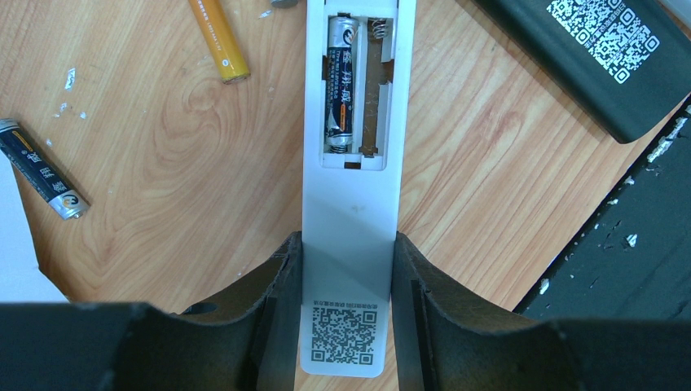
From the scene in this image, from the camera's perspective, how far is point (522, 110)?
0.143 metres

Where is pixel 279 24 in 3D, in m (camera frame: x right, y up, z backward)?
(-0.027, 0.065, -0.131)

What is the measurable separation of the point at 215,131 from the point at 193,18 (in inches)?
1.64

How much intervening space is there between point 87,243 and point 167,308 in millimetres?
43

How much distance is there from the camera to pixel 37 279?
141mm

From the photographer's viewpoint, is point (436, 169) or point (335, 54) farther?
point (436, 169)

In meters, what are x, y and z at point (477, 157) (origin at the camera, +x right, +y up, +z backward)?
(0.053, 0.017, -0.147)

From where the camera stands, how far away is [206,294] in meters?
0.156

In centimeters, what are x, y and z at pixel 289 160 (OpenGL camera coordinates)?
(-2.5, 1.6, -14.4)

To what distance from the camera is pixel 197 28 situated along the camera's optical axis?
0.427 ft

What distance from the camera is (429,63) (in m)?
0.137

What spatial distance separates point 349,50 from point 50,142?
12.3 cm

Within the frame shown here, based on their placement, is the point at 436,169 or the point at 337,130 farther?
the point at 436,169

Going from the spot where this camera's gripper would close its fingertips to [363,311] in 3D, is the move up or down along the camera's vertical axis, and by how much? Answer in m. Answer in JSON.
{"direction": "down", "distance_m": 0.025}

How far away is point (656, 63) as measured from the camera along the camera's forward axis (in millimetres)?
126

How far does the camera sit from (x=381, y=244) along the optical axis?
0.128 m

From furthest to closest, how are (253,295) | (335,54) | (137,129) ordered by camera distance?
(137,129), (335,54), (253,295)

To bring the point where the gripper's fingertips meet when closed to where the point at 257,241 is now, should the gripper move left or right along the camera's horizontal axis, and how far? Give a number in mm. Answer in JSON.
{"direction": "left", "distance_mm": 39}

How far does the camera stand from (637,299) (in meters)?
0.165

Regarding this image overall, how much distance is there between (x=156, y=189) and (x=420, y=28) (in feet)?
0.405

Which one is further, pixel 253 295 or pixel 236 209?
pixel 236 209

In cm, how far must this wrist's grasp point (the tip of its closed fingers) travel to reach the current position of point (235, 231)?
4.8

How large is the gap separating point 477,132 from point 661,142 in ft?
0.262

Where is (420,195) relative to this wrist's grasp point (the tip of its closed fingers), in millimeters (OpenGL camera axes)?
(31, 19, 0)

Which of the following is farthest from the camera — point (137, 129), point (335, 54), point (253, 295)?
point (137, 129)

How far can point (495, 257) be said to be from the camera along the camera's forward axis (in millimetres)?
158

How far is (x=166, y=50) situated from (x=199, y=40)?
0.013m
